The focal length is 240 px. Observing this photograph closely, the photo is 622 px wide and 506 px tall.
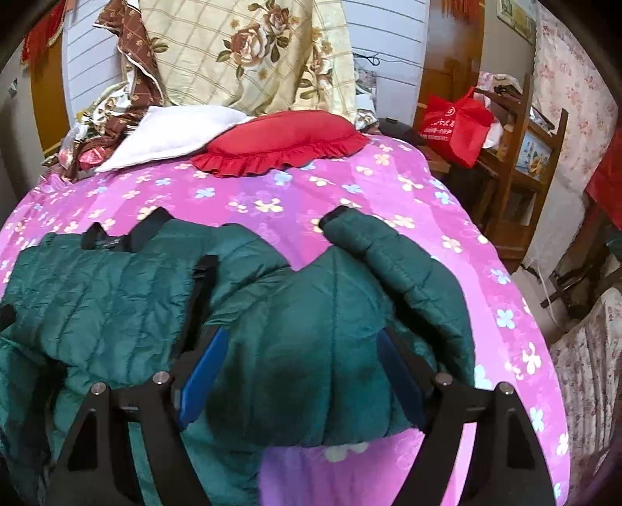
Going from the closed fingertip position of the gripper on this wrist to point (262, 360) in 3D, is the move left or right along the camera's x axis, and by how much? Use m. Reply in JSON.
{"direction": "left", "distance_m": 0.023}

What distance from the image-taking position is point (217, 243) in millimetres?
240

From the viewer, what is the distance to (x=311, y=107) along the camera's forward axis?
25.70 inches

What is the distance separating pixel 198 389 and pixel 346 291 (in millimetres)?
116

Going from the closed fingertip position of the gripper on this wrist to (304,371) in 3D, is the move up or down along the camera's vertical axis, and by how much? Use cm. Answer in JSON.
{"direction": "down", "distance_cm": 2.2}

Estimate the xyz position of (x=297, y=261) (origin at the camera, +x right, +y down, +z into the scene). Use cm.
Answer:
(-0.3, -0.5, 28.2)

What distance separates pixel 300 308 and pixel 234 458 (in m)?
0.116

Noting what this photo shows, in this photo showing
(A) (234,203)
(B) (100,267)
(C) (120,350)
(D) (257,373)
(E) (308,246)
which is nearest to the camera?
(D) (257,373)

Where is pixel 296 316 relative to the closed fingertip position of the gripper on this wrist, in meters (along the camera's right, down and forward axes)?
(-0.004, -0.006, 0.015)

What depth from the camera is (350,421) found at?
0.113 metres

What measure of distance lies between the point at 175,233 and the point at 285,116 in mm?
412

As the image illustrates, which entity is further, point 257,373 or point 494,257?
point 494,257

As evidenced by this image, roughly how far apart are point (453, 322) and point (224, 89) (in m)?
0.929

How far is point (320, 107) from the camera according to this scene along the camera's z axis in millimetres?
634

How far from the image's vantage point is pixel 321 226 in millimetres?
222

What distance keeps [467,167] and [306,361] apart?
3.076ft

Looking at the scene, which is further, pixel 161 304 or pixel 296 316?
pixel 161 304

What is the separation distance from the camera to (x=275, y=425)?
0.366ft

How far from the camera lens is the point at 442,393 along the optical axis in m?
0.060

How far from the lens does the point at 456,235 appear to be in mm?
337

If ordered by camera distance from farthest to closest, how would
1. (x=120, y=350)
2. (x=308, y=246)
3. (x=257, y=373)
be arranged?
(x=308, y=246) > (x=120, y=350) > (x=257, y=373)

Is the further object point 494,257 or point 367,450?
point 494,257

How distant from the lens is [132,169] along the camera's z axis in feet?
1.621

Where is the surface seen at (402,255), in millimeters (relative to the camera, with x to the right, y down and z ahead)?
(81, -8, 177)

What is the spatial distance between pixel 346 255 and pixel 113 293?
0.228 m

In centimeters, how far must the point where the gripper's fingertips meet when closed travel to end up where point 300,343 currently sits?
0.8

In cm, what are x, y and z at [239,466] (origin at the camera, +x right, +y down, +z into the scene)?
(-4.1, 13.5, 11.3)
